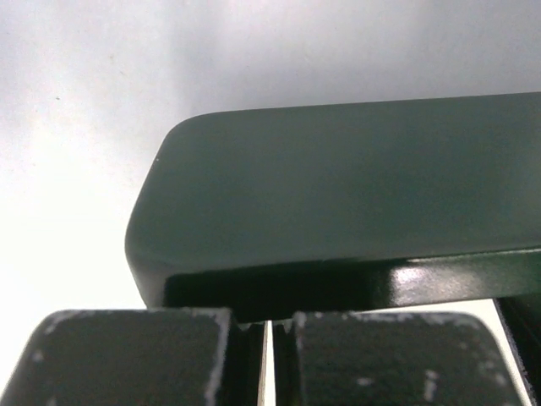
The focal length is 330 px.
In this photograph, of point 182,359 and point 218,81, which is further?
point 218,81

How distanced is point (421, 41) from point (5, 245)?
0.190 metres

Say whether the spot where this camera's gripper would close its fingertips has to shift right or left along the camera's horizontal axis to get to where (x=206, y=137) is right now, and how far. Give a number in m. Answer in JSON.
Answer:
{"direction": "left", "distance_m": 0.018}

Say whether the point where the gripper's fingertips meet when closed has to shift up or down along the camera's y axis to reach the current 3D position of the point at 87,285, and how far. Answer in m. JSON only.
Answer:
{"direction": "down", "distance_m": 0.021}

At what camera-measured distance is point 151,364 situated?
0.031 m

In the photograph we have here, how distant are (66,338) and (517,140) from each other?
0.109m

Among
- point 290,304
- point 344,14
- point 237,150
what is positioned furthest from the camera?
point 344,14

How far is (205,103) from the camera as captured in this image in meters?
0.122

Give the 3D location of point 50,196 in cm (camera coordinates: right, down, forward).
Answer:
(-9.2, -0.4, 13.5)

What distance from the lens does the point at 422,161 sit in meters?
0.082

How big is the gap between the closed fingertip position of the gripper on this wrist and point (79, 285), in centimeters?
9.4

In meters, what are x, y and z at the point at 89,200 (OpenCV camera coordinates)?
(-0.077, -0.002, 0.137)

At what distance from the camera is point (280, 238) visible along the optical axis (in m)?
0.062

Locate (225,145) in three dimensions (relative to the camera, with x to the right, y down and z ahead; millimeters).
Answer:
(-14, -17, 93)

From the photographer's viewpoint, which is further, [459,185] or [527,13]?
[527,13]

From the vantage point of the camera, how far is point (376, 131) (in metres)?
0.097

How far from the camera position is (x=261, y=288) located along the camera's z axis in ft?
0.193

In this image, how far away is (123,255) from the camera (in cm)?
15.2

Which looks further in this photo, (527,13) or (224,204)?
(527,13)

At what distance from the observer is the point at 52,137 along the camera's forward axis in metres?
0.124

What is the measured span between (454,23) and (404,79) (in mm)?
24

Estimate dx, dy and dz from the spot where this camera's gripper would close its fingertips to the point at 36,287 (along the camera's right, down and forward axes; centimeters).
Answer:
(-11.2, 2.1, 0.7)

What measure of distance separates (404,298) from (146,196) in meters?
0.059

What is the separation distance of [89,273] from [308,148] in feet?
0.414

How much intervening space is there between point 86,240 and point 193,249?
110mm

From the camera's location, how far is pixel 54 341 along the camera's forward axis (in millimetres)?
32

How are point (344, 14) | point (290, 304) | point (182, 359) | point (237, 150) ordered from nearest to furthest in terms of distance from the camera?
point (182, 359)
point (290, 304)
point (237, 150)
point (344, 14)
